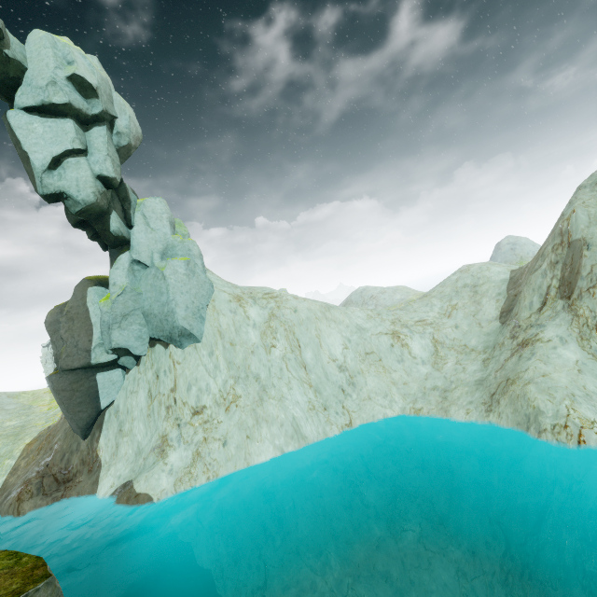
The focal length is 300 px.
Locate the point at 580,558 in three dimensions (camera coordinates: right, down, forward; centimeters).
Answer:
(997, 918, 1055)

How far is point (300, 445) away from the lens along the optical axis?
701 inches

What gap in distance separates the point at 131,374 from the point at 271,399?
1128 centimetres

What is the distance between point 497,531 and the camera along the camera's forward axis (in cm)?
1290

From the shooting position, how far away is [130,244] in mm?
21438

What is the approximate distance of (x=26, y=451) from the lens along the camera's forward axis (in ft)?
83.7

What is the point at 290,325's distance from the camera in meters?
22.0

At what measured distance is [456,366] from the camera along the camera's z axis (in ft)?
62.2

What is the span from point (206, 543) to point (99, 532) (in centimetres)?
653

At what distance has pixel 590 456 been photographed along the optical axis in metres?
11.3

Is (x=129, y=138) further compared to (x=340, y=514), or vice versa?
(x=129, y=138)

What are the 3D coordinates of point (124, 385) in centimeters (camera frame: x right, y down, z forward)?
(-1296, 650, 2223)

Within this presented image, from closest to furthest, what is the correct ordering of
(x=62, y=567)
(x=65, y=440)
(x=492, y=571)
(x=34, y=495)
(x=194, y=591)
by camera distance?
(x=492, y=571) < (x=194, y=591) < (x=62, y=567) < (x=34, y=495) < (x=65, y=440)

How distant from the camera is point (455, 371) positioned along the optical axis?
61.2ft

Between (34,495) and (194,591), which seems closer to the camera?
(194,591)

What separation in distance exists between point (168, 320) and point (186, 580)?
45.9 feet

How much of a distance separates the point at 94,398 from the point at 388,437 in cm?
2074

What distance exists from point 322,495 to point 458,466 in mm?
7322

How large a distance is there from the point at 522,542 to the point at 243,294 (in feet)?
68.9

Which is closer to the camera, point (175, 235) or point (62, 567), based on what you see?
point (62, 567)

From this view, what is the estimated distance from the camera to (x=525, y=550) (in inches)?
469

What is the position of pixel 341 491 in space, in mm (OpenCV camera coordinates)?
(2418, 10738, 16641)

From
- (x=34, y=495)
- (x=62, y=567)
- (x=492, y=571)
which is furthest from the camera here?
(x=34, y=495)
